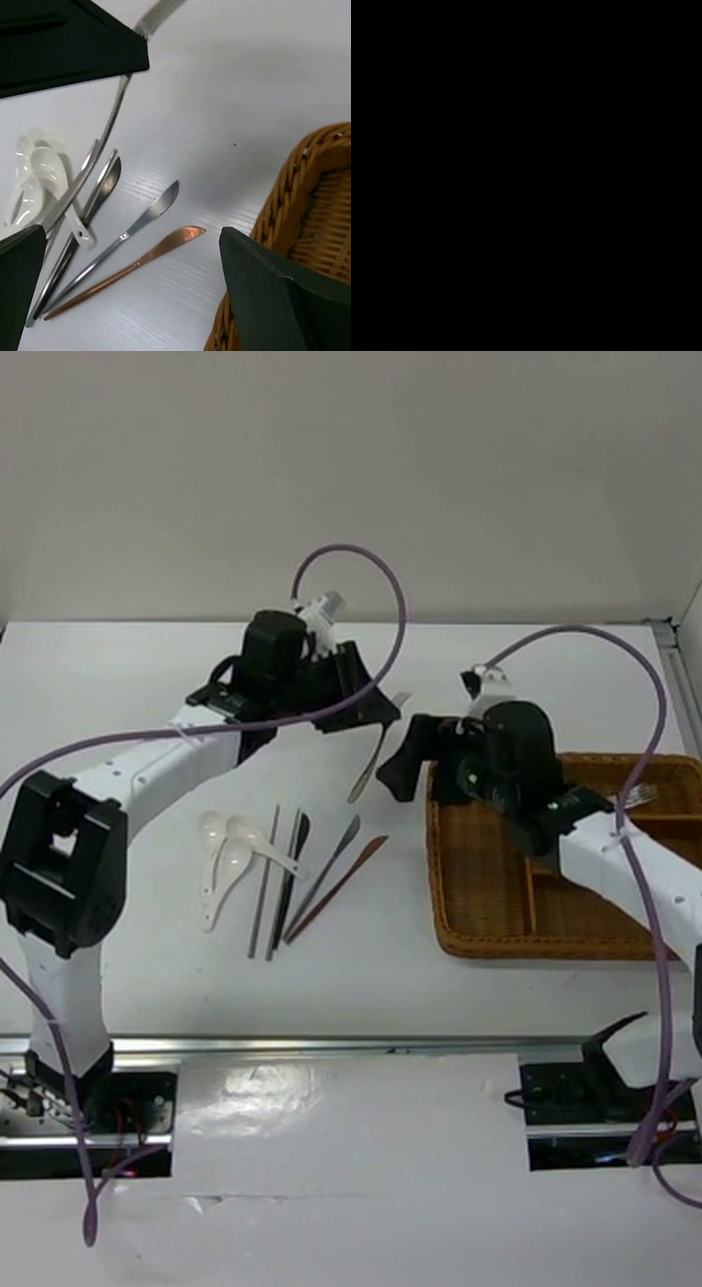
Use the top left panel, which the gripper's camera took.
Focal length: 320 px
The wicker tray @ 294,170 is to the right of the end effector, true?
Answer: yes
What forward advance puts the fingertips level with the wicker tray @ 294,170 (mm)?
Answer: 67
